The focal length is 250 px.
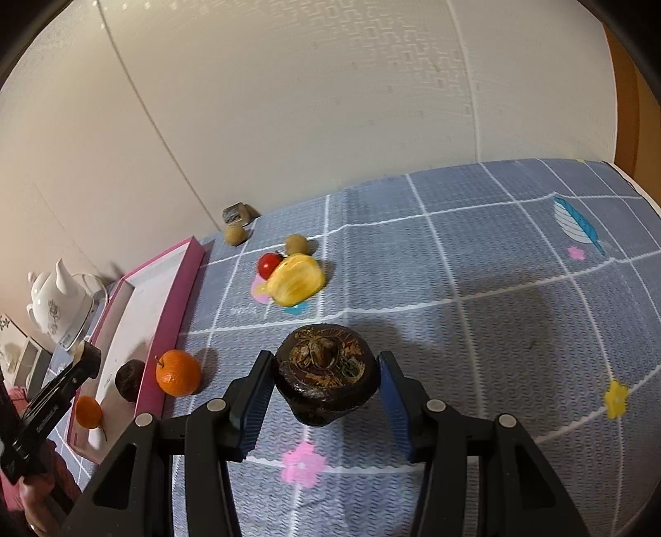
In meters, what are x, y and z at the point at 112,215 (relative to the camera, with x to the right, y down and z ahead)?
(-0.390, -0.135, 0.332)

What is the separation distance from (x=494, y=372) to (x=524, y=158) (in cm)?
32.5

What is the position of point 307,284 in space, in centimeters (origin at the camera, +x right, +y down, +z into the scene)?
(-1.4, -0.3, 20.2)

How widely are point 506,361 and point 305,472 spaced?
0.136 metres

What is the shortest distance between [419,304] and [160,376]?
0.204m

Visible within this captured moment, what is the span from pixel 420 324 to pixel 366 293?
4.9 centimetres

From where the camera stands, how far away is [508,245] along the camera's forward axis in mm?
170

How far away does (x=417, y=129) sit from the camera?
0.248 m

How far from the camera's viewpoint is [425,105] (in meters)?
0.223

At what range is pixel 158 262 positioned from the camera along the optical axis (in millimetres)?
335

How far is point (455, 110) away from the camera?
22.1 cm

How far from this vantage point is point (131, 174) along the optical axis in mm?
281

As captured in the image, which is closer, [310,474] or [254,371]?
[254,371]

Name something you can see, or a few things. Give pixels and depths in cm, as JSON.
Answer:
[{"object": "small box", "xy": [234, 215], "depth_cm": 31.6}, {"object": "dark brown round fruit", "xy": [326, 364], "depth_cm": 10.4}, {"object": "red cherry tomato", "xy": [269, 264], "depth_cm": 22.2}, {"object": "tray", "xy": [181, 298], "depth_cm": 25.5}]

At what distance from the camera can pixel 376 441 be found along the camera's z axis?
120 millimetres

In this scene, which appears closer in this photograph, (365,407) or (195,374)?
(365,407)

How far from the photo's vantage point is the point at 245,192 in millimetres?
323

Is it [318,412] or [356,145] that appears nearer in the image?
[318,412]
